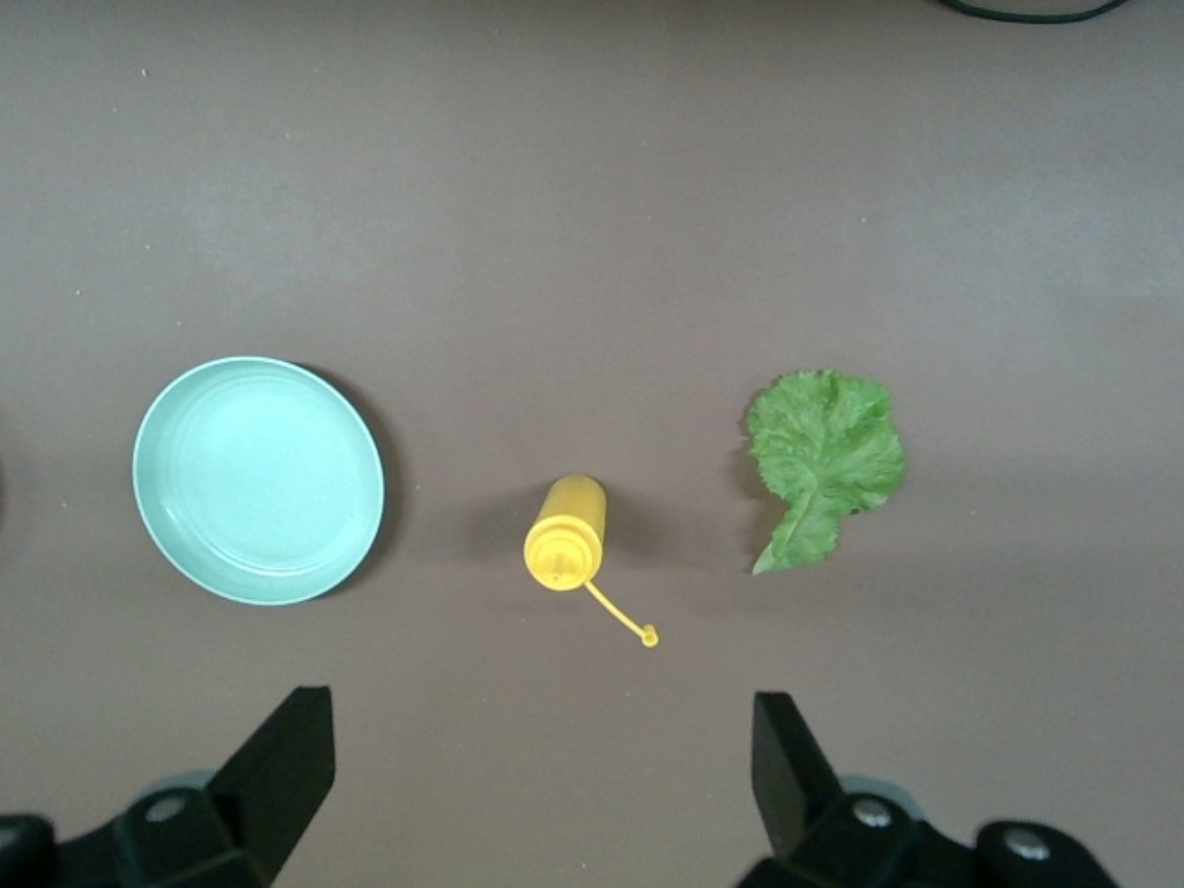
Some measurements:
1. the yellow squeeze bottle at pixel (565, 541) vs the leaf at pixel (827, 452), which is further away
The leaf.
2. Is the breadth of the mint-green plate at pixel (256, 470) smaller than 310 millimetres? Return a boolean.
True
